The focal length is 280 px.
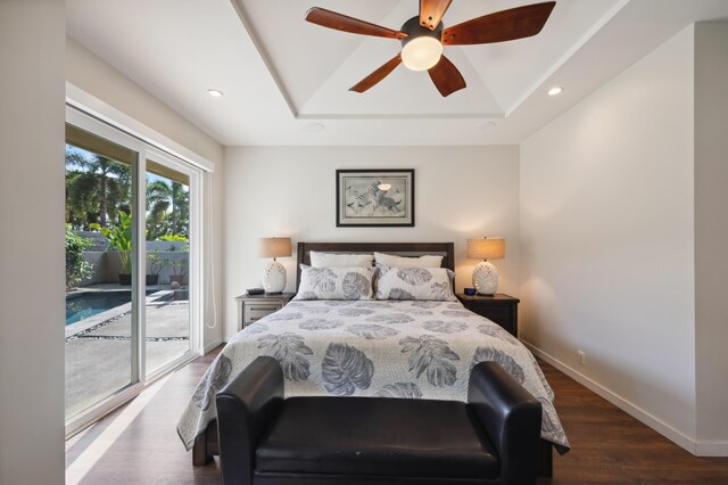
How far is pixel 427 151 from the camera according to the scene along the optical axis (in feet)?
12.0

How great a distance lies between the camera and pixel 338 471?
3.86ft

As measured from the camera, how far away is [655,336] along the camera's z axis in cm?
194

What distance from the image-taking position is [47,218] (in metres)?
1.10

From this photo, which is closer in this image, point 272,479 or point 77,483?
point 272,479

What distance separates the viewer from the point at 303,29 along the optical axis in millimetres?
1951

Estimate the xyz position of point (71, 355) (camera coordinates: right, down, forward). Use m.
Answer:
(-2.06, 0.80, 2.01)

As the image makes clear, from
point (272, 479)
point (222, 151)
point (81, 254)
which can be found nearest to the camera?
point (272, 479)

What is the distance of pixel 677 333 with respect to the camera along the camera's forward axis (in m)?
1.81

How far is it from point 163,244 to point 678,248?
13.6 feet

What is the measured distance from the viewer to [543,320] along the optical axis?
3156 millimetres

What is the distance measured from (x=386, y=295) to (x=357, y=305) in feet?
1.42

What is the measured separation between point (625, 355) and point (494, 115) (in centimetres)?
236

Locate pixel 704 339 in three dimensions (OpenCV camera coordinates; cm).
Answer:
(204, 58, 171)

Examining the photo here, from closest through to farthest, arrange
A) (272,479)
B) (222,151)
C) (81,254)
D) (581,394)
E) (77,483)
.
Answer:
(272,479) < (77,483) < (81,254) < (581,394) < (222,151)

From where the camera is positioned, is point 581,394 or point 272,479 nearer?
point 272,479

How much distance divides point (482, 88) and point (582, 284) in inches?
80.2

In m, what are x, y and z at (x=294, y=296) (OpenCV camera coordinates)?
(-0.81, 0.62, 3.29)

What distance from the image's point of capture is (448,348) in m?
1.65

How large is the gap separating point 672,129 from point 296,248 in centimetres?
348

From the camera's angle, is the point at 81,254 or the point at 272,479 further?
the point at 81,254

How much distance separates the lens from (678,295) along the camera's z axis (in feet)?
5.91

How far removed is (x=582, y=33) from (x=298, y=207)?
304cm
